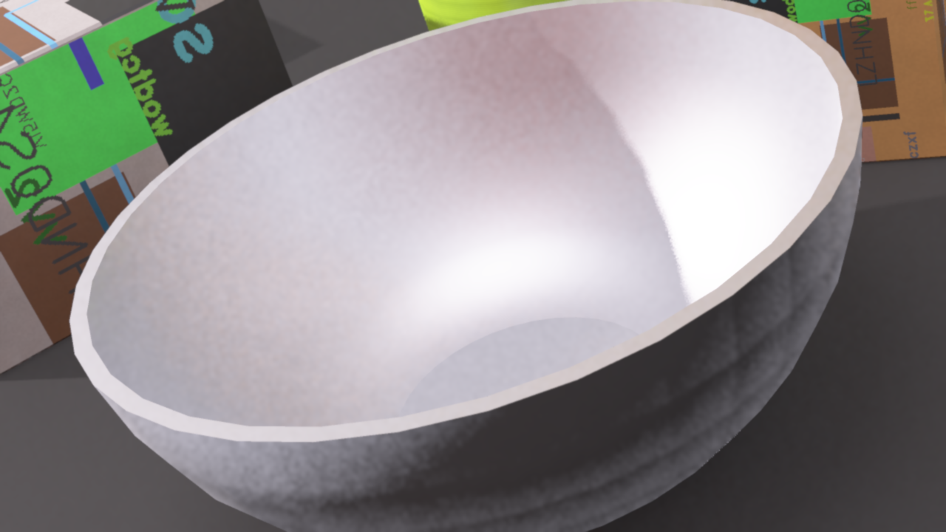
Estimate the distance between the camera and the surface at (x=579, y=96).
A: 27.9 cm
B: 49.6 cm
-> A: 27.9 cm
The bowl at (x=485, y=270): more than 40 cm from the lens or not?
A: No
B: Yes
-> A: No
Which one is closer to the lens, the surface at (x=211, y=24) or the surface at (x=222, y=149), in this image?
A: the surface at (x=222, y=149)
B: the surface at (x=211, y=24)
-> A: the surface at (x=222, y=149)
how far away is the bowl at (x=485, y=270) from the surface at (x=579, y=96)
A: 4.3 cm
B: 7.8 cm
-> A: 4.3 cm
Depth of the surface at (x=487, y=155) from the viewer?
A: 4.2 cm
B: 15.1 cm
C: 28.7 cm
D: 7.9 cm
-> C: 28.7 cm
